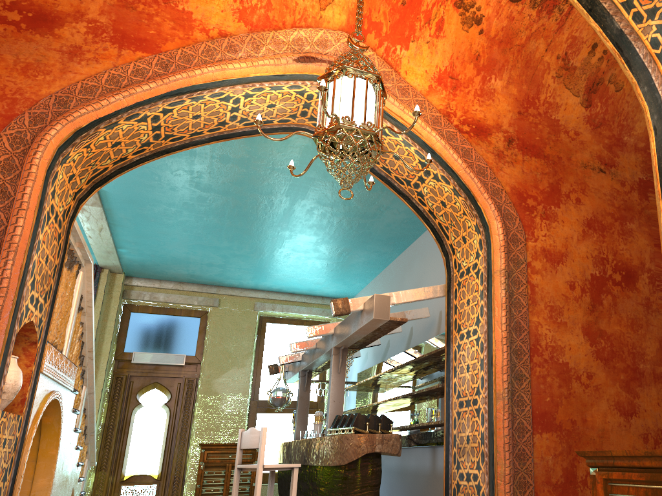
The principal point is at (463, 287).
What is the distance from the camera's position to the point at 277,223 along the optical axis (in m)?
8.43

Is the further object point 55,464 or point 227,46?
point 55,464

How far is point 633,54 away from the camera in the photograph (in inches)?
139

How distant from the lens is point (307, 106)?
18.0 ft

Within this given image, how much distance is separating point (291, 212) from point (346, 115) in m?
4.67

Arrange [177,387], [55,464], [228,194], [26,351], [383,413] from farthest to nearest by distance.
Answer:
1. [177,387]
2. [383,413]
3. [228,194]
4. [55,464]
5. [26,351]

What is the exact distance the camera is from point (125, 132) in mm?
4532

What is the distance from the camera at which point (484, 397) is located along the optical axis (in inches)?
202

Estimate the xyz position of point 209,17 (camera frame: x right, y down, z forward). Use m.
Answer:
(-2.14, -2.24, 4.56)

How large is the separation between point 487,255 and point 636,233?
6.27ft

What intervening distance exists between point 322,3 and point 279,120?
1269 millimetres

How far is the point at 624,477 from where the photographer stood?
9.11 ft

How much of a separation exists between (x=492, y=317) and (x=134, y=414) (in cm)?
866

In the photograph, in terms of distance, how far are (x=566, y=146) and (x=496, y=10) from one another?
1.59 m

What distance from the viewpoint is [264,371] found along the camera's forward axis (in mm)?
11589

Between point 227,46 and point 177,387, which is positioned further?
point 177,387

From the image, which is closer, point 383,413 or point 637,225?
point 637,225

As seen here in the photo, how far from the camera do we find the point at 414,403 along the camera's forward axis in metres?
8.12

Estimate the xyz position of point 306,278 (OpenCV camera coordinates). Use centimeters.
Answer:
(-316, -18, 1107)

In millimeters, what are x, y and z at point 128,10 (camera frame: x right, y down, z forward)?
(-2675, -2178, 4329)

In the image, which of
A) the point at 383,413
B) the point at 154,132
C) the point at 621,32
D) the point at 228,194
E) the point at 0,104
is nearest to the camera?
the point at 621,32

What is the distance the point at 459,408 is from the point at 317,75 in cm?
348

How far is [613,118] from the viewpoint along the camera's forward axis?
20.7ft
